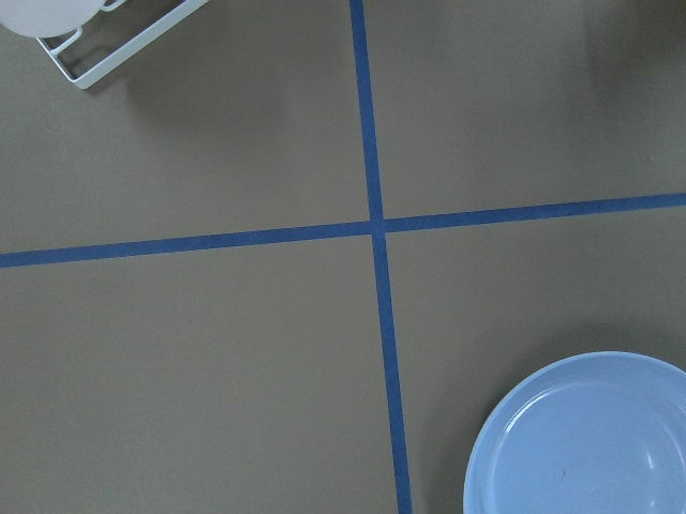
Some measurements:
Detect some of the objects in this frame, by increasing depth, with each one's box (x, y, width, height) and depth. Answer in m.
- light blue plate: [464, 352, 222, 162]; 0.353 m
- white dish rack: [38, 0, 171, 90]; 0.359 m

